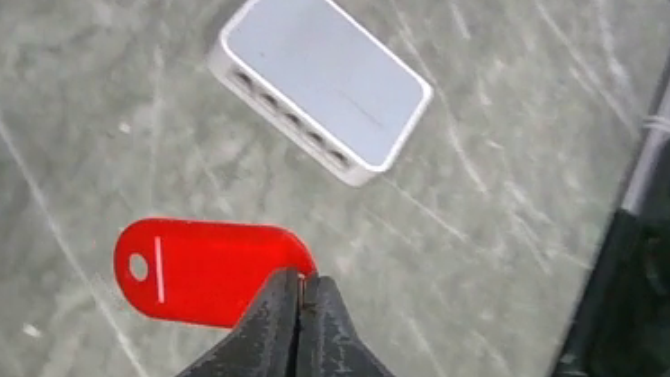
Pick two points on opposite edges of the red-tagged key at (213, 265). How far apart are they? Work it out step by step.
Physical size ≈ 2.0 cm
Opposite edges: (210, 324), (216, 222)
Size in pixels = √((216 - 210)² + (324 - 222)²) = 102 px
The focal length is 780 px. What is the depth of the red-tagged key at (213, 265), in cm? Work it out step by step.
Depth = focal length · physical size / size in pixels = 780 · 2.0 / 102 = 15.3 cm
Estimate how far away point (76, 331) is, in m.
0.314
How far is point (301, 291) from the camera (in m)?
0.130
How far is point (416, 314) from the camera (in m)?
0.393
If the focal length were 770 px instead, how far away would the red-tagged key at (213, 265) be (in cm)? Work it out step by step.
Depth = focal length · physical size / size in pixels = 770 · 2.0 / 102 = 15.1 cm
